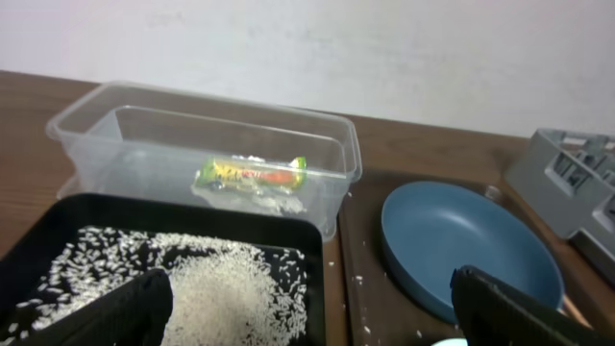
Please tell me the depth of pixel <174, 188> as seen from the camera. Measure in cm. Just the number.

33.6

Estimate depth: pixel <233, 136>. Measure in cm. Just the number.

43.8

Need depth of pixel <226, 242> from the camera. Measure in cm. Just the number.

35.0

Would you say pixel <100, 225> or pixel <509, 46> is farther from the camera?

pixel <509, 46>

